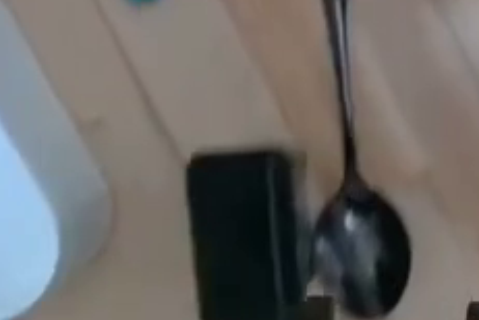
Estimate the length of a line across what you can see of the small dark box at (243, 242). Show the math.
Actual size ≈ 3.2 cm
Opposite edges: (194, 248), (302, 236)
Size in the image = √((302 − 194)² + (248 − 236)²) = 109 px
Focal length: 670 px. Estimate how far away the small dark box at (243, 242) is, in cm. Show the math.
Distance = focal length × actual size / size in the image = 670 × 3.2 / 109 = 19.7 cm
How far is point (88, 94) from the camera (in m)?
0.275
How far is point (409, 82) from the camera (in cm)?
27.7
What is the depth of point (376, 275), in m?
0.261
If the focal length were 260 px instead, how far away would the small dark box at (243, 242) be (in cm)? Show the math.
Distance = focal length × actual size / size in the image = 260 × 3.2 / 109 = 7.6 cm
